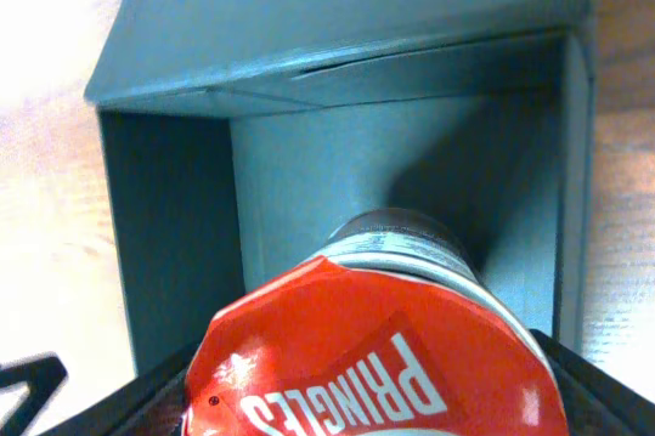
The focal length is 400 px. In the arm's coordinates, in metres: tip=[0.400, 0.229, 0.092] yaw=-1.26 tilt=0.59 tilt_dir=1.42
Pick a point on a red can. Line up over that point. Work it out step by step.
Red can: pixel (373, 347)
Spot straight below the gripper: (365, 361)
Offset right in the image: about 0.014 m
Offset up in the image: about 0.018 m
Image right, in the arm's axes = (cos(yaw), sin(yaw)) = (cos(-1.26), sin(-1.26)) = (0.306, -0.952)
Image up, in the arm's axes = (-sin(yaw), cos(yaw)) = (0.952, 0.306)
Move = offset right * image right + offset up * image up = 0.014 * (0.306, -0.952) + 0.018 * (0.952, 0.306) = (0.021, -0.008) m
Goal = tip + move = (0.400, 0.229) + (0.021, -0.008) = (0.421, 0.221) m
Length of the move = sqrt(0.021^2 + (-0.008)^2) = 0.022 m
Lined up before moving (within 0.02 m)? 0.022 >= 0.02, so no
